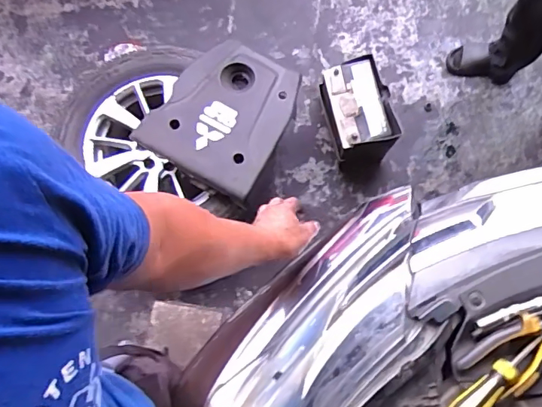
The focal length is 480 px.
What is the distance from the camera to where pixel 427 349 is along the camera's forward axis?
1.876 ft

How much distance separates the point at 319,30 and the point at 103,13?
878 mm

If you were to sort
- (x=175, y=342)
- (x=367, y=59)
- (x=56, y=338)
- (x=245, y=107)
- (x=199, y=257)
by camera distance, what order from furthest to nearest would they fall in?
(x=367, y=59) → (x=245, y=107) → (x=175, y=342) → (x=199, y=257) → (x=56, y=338)

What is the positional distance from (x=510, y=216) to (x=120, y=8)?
181.1 centimetres

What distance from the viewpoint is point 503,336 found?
0.569 m

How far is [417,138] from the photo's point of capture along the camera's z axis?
1.813m

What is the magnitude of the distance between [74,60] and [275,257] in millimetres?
1615

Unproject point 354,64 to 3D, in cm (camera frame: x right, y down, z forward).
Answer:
(29.6, -49.1, 167.2)

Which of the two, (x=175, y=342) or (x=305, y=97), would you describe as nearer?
(x=175, y=342)

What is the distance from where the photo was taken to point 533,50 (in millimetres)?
1618

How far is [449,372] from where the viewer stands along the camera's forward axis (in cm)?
59.4

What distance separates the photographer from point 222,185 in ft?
4.856

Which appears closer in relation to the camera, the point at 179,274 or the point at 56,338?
the point at 56,338

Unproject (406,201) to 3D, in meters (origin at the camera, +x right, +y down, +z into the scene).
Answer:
(0.246, -0.004, 0.856)

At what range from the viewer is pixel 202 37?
1997 mm

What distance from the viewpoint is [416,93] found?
186.6cm

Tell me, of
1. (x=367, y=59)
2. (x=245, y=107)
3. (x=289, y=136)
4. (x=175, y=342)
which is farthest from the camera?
(x=289, y=136)

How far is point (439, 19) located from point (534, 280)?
1.678 metres

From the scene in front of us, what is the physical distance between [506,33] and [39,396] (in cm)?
181.5

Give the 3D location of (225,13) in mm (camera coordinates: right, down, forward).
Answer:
(-185, -780, 1971)

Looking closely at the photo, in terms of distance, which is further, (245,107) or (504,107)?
(504,107)

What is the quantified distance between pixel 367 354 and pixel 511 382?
0.556 ft

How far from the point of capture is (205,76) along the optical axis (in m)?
1.571
